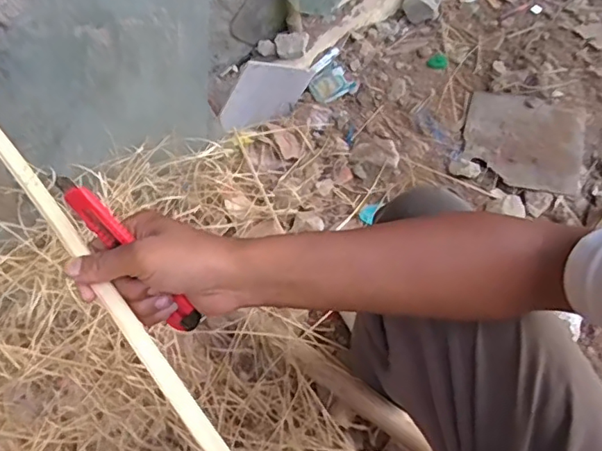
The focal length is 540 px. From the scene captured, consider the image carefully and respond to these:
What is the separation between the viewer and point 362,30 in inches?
46.36

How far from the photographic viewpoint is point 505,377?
0.476 meters

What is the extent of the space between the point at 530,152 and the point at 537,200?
0.104m

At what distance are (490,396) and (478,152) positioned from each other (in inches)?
27.00

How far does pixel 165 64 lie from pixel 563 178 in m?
0.748

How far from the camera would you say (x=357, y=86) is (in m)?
1.144

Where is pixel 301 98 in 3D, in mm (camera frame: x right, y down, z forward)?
(0, -269, 1125)

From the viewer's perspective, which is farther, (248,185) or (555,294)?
(248,185)

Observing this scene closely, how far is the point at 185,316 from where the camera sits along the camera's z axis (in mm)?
415

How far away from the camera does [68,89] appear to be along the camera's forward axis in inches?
34.77

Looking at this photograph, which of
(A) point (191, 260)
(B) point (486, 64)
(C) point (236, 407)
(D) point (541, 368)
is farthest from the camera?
(B) point (486, 64)

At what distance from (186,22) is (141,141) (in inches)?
8.85

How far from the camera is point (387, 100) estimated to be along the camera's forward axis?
113.5cm

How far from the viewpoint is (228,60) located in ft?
3.739

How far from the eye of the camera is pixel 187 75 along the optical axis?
3.091ft

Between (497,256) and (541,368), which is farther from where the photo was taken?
(541,368)

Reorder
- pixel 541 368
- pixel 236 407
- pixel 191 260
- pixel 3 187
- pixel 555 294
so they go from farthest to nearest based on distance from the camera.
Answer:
pixel 3 187 → pixel 236 407 → pixel 541 368 → pixel 555 294 → pixel 191 260

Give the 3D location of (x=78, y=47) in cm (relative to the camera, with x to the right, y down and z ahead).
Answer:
(-36.0, -28.7, 83.5)

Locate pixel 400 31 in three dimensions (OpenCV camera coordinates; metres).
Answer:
(0.221, -0.433, 1.194)

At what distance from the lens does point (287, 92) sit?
1096mm

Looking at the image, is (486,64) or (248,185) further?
(486,64)

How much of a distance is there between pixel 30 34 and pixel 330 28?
2.086ft

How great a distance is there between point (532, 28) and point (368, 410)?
882 mm
